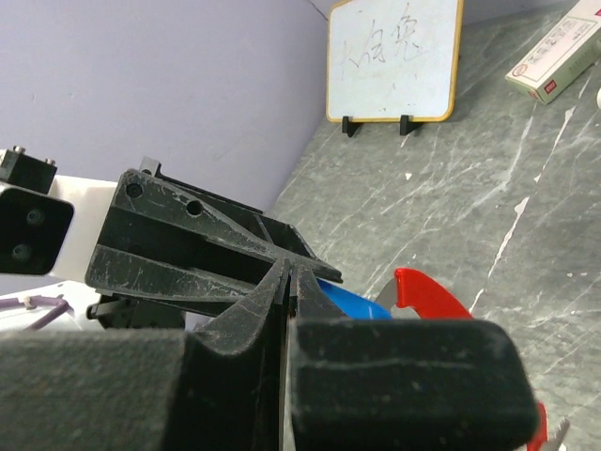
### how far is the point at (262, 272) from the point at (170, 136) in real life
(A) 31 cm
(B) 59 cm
B

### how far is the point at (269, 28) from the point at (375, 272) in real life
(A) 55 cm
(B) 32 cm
A

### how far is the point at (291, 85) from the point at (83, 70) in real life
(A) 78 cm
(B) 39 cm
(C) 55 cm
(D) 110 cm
B

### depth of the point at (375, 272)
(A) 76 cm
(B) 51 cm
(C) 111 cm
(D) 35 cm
B

